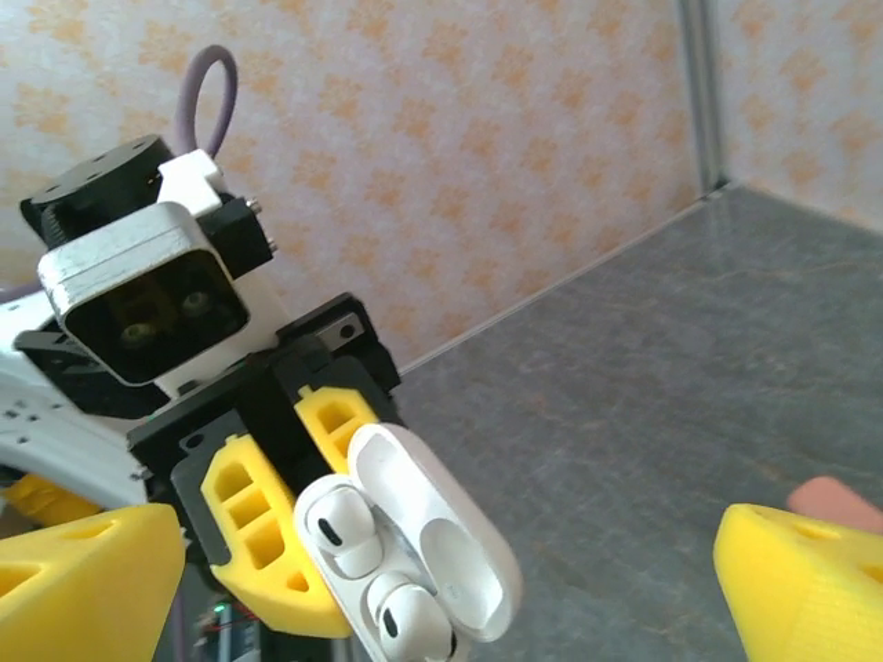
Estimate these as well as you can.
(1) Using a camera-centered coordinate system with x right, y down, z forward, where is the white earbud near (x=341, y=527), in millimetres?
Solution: (-26, 50, 133)
